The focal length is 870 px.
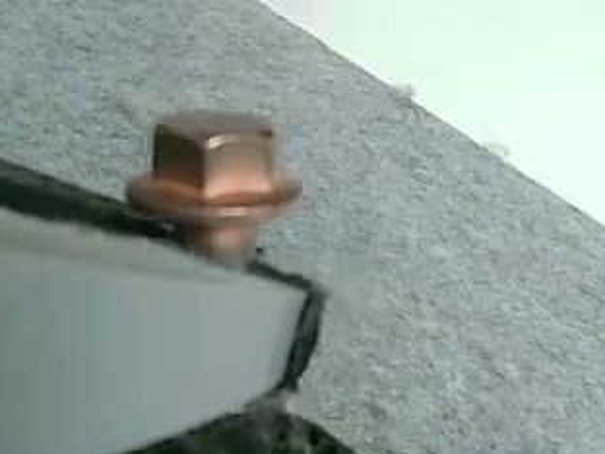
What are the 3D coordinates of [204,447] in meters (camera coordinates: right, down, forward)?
(-0.012, 0.028, 0.108)

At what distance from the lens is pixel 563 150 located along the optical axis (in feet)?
1.545

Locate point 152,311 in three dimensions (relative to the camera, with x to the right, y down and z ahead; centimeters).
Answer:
(-1.4, 0.8, 7.8)

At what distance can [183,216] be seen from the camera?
0.331 feet

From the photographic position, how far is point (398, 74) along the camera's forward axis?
50.9 cm

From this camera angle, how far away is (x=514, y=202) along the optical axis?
0.454 m

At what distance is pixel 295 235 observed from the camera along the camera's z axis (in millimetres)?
364

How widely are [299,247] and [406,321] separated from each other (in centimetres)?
5.3

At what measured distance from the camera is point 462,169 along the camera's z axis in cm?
46.2

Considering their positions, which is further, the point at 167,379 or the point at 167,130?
the point at 167,130

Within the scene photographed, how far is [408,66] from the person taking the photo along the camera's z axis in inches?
19.89

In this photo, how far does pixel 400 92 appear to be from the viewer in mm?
509

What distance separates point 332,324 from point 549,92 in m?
0.210

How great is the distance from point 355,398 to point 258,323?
0.691 ft

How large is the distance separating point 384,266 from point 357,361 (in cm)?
6.4

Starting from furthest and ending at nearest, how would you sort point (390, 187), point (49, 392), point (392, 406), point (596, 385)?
point (390, 187), point (596, 385), point (392, 406), point (49, 392)

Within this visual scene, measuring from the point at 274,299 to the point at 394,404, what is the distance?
215 mm

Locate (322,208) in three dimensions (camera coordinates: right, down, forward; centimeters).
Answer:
(0.9, -0.8, 38.8)

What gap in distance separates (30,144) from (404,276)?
0.532ft

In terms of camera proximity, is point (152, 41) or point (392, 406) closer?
point (392, 406)

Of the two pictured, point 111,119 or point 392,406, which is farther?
point 111,119

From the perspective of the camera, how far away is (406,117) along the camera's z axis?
1.597 ft

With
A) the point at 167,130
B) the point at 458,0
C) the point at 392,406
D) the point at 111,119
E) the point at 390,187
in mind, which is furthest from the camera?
the point at 458,0
